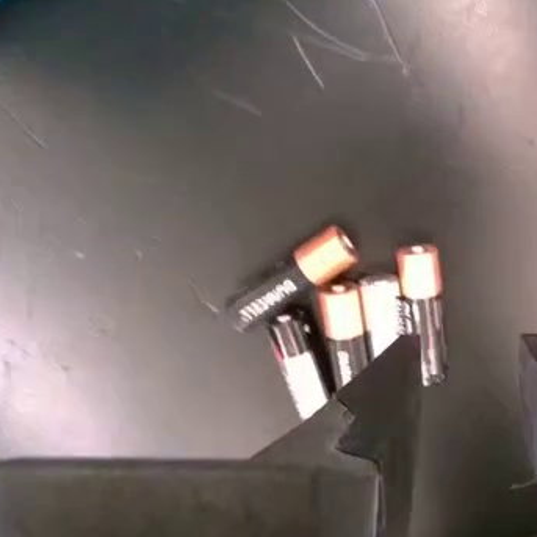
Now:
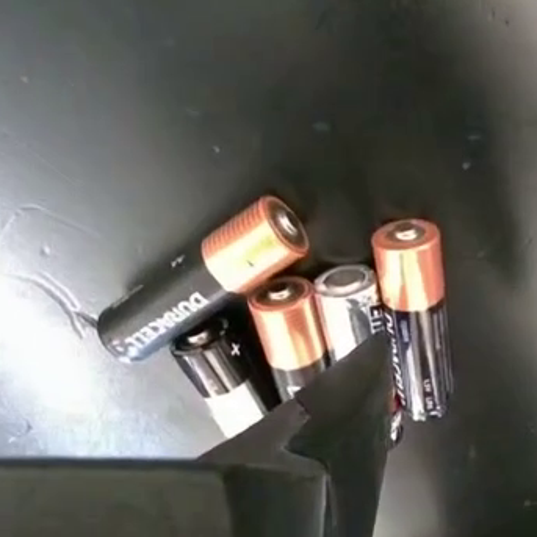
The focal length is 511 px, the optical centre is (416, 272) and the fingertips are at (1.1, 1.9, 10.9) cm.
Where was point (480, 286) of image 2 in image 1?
[464, 286]
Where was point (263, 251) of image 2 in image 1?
[331, 255]
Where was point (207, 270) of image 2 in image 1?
[298, 267]
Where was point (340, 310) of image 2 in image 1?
[375, 300]
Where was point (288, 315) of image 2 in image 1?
[343, 302]
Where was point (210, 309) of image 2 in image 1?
[296, 294]
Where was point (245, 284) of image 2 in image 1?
[319, 276]
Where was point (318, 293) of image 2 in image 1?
[362, 288]
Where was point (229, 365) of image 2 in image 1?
[300, 337]
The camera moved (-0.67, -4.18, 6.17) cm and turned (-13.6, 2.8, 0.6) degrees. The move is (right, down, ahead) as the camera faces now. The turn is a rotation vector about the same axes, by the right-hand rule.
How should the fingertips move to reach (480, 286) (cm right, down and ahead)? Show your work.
Match in image 1: (464, 286)
Lens distortion: small
With the camera's turn undone = (464, 286) rotated by (13.6, -2.8, -0.6) degrees = (439, 163)
Shift in y = 163 − 286 = -123 px
Pixels from centre = 163 − 272 = -109 px
Depth = (focal length × move down − pixels from centre × move ahead) / shift = (511 × (-4.18) − (-109) × 6.17) / (-123) = (-2135.98 − (-672.53)) / (-123) = -1463.45 / (-123) = 11.9 cm
Right of the camera = (x − centre x) × depth / focal length = (480 − 416) × 11.9 / 511 = 1.5 cm
Down from the camera = (y − centre y) × depth / focal length = (286 − 272) × 11.9 / 511 = 0.3 cm
From the fingertips = (right, down, depth) − fingertips = (1.5, 0.3, 11.9) − (1.1, 1.9, 10.9) = (0.4, -1.6, 1.0) cm
Between the fingers? no
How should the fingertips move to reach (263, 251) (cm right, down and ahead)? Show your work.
Match in image 1: (331, 255)
Lens distortion: small
With the camera's turn undone = (331, 255) rotated by (13.6, -2.8, -0.6) degrees = (300, 131)
Shift in y = 131 − 251 = -120 px
Pixels from centre = 131 − 272 = -141 px
Depth = (focal length × move down − pixels from centre × move ahead) / shift = (511 × (-4.18) − (-141) × 6.17) / (-120) = (-2135.98 − (-869.97)) / (-120) = -1266.01 / (-120) = 10.6 cm
Right of the camera = (x − centre x) × depth / focal length = (263 − 416) × 10.6 / 511 = -3.2 cm
Down from the camera = (y − centre y) × depth / focal length = (251 − 272) × 10.6 / 511 = -0.4 cm
From the fingertips = (right, down, depth) − fingertips = (-3.2, -0.4, 10.6) − (1.1, 1.9, 10.9) = (-4.3, -2.3, -0.3) cm
Between the fingers? no
